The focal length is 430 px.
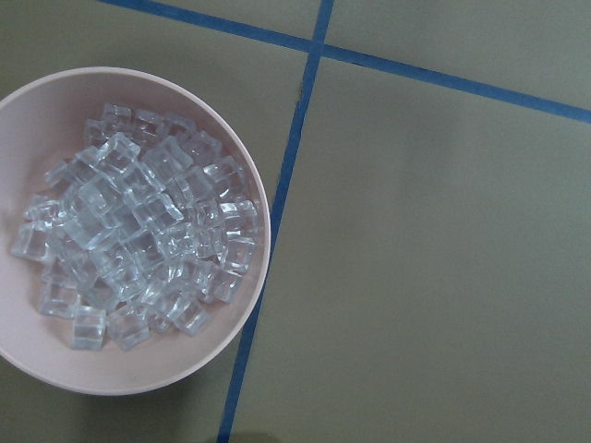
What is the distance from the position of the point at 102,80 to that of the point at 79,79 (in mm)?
13

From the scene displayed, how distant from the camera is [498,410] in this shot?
37.5cm

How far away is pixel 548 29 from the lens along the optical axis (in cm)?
35.4

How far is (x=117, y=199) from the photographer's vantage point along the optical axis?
29.9 centimetres

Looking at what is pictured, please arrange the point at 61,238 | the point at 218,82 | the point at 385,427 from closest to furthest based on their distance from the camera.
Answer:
the point at 61,238 → the point at 218,82 → the point at 385,427

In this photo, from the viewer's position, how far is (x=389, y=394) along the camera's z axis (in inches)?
14.61

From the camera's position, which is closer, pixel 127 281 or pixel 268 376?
pixel 127 281

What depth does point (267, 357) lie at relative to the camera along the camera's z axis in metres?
0.366

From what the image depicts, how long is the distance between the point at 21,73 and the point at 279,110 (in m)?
0.211

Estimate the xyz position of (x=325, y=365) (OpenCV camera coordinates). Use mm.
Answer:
(25, 126, 368)

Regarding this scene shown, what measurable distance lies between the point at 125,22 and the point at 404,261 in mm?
303

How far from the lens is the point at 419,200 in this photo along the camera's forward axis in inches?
14.20

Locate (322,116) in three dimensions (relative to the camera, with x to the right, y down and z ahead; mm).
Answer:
(22, -86, 354)

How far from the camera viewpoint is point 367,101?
1.162ft

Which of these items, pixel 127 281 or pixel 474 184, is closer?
pixel 127 281

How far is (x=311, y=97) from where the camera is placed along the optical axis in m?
0.353

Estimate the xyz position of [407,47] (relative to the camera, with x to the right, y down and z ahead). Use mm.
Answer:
(92, -142, 352)

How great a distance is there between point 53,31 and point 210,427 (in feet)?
1.164

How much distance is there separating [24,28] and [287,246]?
0.278 m

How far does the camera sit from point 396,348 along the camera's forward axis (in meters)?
0.369

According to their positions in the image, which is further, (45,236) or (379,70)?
(379,70)

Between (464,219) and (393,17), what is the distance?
0.583ft

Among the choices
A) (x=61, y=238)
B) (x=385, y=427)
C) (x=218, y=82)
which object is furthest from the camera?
(x=385, y=427)
